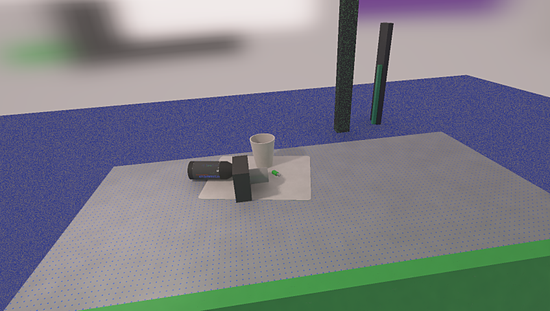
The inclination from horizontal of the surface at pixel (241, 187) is 90 degrees.
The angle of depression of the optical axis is 27 degrees.
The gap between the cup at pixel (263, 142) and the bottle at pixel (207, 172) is 6 cm.
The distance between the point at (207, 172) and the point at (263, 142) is 22 cm.
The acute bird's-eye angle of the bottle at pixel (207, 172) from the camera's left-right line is 5 degrees.
